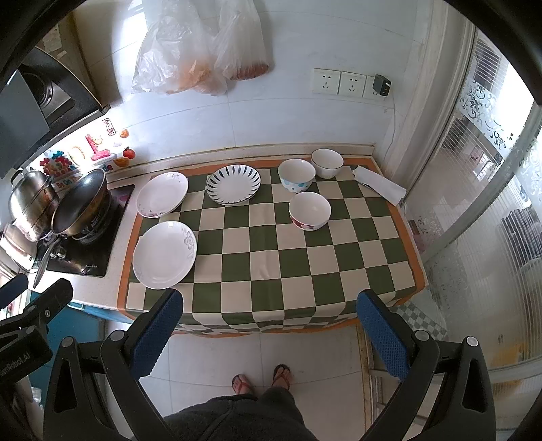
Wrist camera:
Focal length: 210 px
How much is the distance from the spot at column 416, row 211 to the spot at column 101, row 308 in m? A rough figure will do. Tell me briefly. Straight line: 1.32 m.
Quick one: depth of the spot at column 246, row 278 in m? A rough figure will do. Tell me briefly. About 0.58 m from the camera.
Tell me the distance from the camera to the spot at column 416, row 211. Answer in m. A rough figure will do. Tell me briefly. Roughly 0.75 m.
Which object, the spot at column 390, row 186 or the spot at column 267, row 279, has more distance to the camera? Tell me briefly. The spot at column 390, row 186 is deeper.
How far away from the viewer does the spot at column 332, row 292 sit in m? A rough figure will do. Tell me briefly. 0.55 m from the camera.
